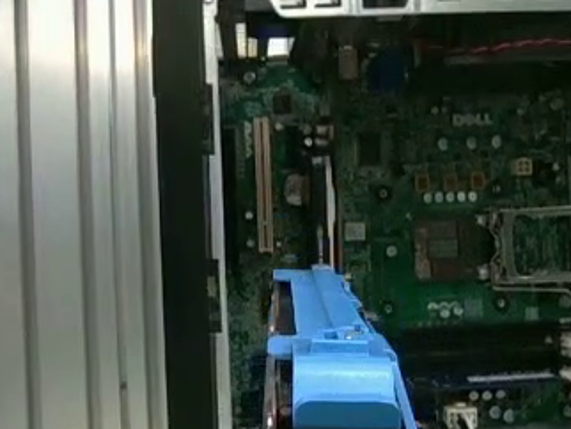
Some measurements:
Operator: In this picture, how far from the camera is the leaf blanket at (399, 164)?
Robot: no leaf blanket in view
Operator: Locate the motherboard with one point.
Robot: (430, 185)
